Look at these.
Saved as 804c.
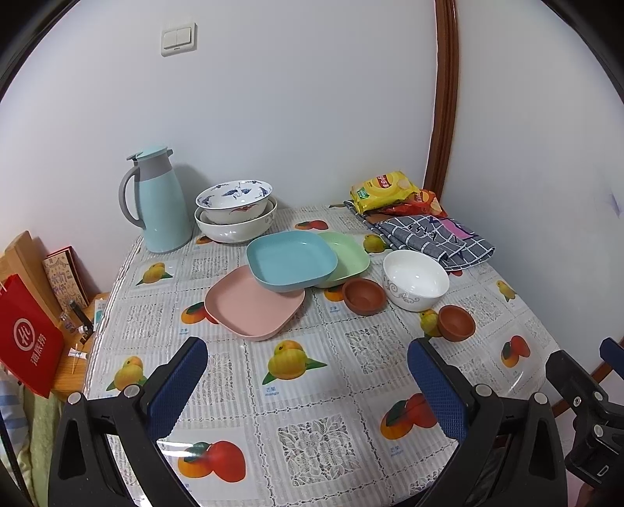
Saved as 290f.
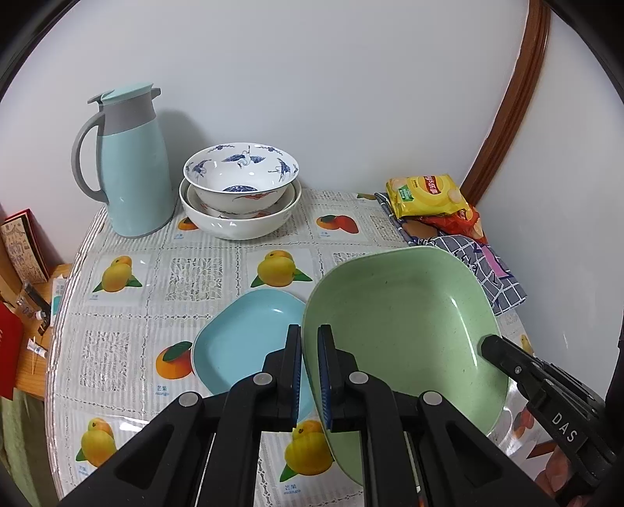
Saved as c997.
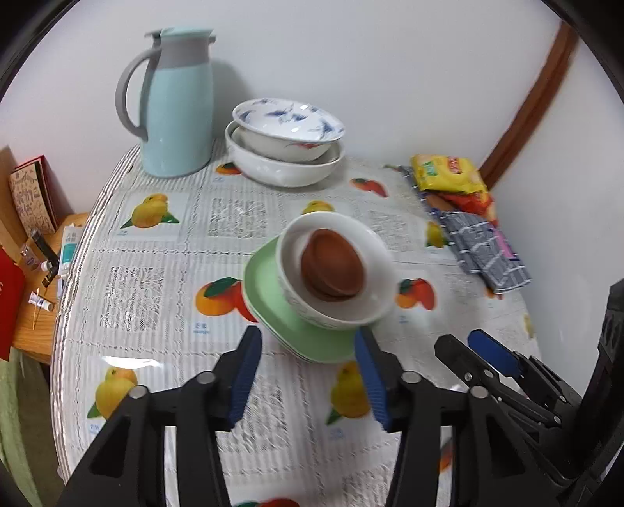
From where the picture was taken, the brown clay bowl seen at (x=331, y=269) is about 24 cm away.
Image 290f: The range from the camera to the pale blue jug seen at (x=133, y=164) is 24 cm.
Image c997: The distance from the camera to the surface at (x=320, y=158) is 36 cm.
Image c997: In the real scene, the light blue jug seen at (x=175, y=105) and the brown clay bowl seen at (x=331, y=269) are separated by 30 cm, point to point.
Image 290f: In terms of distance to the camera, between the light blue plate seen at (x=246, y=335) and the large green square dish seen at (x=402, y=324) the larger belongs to the light blue plate.
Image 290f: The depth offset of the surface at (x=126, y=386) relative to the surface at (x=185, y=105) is -12 cm.
